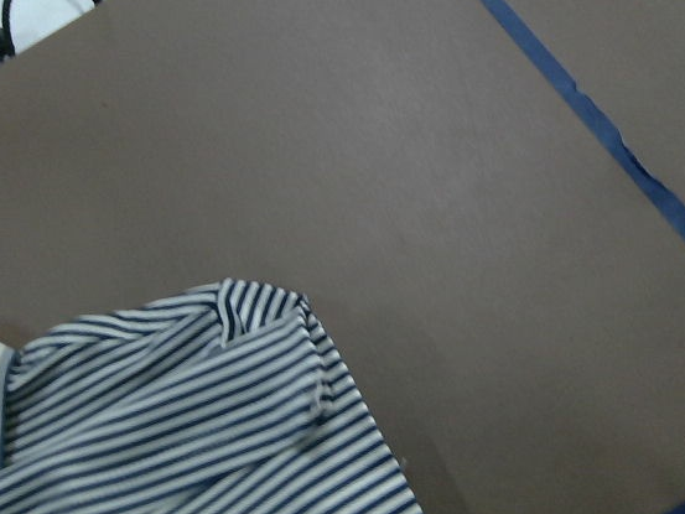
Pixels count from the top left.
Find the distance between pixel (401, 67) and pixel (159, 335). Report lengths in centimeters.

18.2 centimeters

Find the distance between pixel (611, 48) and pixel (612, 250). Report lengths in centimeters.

10.5 centimeters

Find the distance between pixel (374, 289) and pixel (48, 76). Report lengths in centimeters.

25.3 centimeters

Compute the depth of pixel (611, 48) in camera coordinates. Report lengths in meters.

0.275 meters from the camera.

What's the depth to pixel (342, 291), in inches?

Close to 10.6 inches.

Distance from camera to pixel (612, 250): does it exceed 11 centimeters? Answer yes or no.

yes

